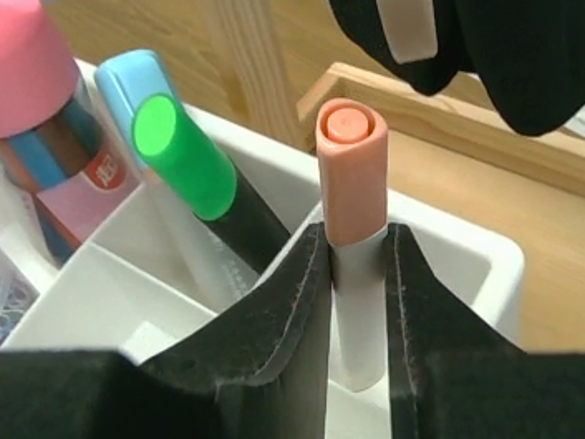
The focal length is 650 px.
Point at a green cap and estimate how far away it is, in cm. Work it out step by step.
Pixel: (173, 146)
Endpoints: (139, 106), (228, 207)
Apparent size = √((228 - 139)² + (207 - 106)²) = 135 px
Physical size ≈ 3.9 cm
Depth = focal length × physical size / apparent size = 650 × 3.9 / 135 = 18.8 cm
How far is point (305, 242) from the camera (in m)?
0.13
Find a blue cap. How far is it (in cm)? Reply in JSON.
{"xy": [128, 77], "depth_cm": 21.9}
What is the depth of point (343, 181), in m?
0.11
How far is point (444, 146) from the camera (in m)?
0.57
